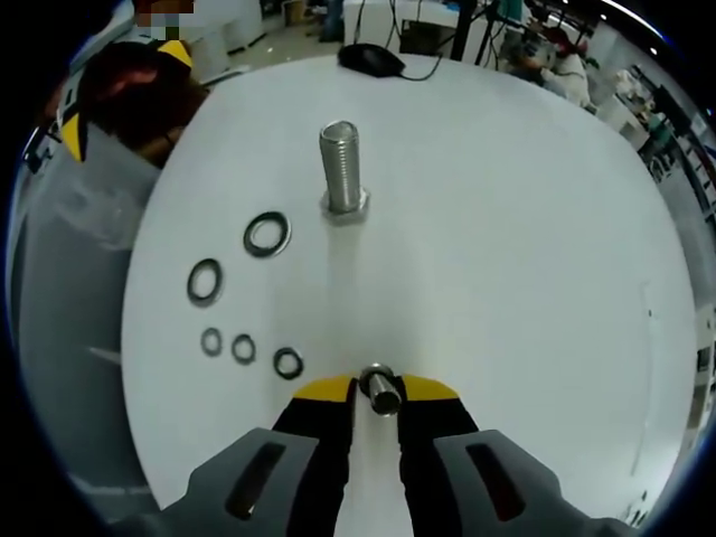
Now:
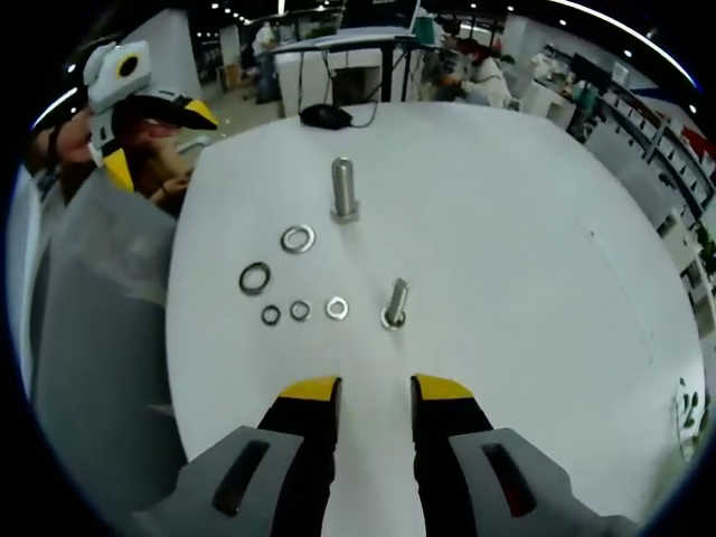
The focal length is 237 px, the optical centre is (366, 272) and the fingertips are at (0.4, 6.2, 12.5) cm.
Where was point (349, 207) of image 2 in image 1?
[350, 201]
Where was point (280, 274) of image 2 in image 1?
[234, 283]
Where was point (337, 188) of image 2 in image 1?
[329, 172]
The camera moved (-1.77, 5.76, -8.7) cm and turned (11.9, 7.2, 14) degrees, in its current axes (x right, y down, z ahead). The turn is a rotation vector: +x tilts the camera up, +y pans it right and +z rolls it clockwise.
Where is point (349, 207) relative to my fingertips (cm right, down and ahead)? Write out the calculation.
In image 1: (350, 201)
Lens distortion: small
Corrected for the turn = (350, 201) rotated by (-11.9, -7.2, -14) degrees = (310, 260)
Disparity in y = 260 − 207 = 53 px
Pixels from centre = 260 − 272 = -12 px
Depth = (focal length × move down − pixels from centre × move ahead) ÷ disparity = (237 × 5.76 − (-12) × (-8.7)) ÷ 53 = (1365.12 − 104.4) ÷ 53 = 1260.72 ÷ 53 = 23.8 cm
Right of the camera ≈ -1.8 cm
Down from the camera ≈ -6.7 cm
From the fingertips = (right, down, depth) − fingertips = (-1.8, -6.7, 23.8) − (0.4, 6.2, 12.5) = (-2.2, -12.9, 11.3) cm
Would closing now pinch that exact spot? no
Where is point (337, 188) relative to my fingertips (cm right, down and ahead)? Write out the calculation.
In image 1: (329, 172)
Lens distortion: small
Corrected for the turn = (329, 172) rotated by (-11.9, -7.2, -14) degrees = (284, 238)
Disparity in x = 284 − 337 = -53 px
Pixels from centre = 284 − 366 = -82 px
Depth = (focal length × move right − pixels from centre × move ahead) ÷ disparity = (237 × (-1.77) − (-82) × (-8.7)) ÷ (-53) = (-419.49 − 713.4) ÷ (-53) = -1132.89 ÷ (-53) = 21.4 cm
Right of the camera ≈ -2.8 cm
Down from the camera ≈ -8.0 cm
From the fingertips = (right, down, depth) − fingertips = (-2.8, -8.0, 21.4) − (0.4, 6.2, 12.5) = (-3.2, -14.2, 8.9) cm
Would closing now pinch that exact spot? no
